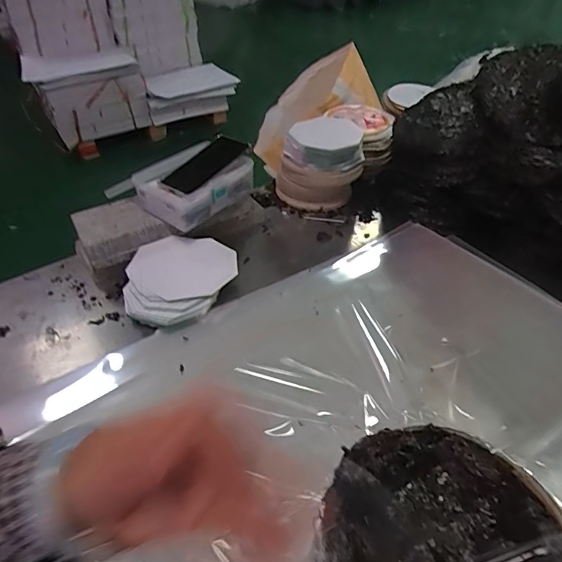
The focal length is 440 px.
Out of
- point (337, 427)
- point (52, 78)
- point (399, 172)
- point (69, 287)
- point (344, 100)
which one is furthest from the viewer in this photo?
point (52, 78)

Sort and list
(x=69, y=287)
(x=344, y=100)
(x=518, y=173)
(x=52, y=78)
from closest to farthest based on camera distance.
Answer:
1. (x=518, y=173)
2. (x=69, y=287)
3. (x=344, y=100)
4. (x=52, y=78)

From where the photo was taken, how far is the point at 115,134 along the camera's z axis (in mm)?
2353

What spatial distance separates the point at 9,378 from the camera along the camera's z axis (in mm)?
616

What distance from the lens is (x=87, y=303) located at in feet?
2.338

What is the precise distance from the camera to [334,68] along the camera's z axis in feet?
4.450

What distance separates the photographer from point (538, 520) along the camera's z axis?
0.367 meters

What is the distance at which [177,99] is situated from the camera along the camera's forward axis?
2339 millimetres

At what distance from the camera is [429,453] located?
406 millimetres

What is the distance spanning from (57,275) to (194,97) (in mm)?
1869

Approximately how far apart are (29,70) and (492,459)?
2467 millimetres

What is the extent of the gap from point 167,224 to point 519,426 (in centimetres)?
59.1

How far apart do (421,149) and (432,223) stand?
135 millimetres

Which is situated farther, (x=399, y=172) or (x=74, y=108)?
(x=74, y=108)

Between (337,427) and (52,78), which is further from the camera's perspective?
(52,78)

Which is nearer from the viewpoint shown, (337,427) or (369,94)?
(337,427)

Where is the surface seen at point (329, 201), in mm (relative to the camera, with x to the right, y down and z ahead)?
(96, -156, 872)

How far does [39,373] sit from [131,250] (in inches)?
9.07

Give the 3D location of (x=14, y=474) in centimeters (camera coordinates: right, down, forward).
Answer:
(-15.7, 11.4, 26.1)

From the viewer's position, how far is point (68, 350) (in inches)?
25.29

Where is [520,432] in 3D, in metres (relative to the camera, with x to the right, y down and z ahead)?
(0.297, 0.187, 0.550)

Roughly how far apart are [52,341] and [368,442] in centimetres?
48.4

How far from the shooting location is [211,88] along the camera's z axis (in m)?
2.348
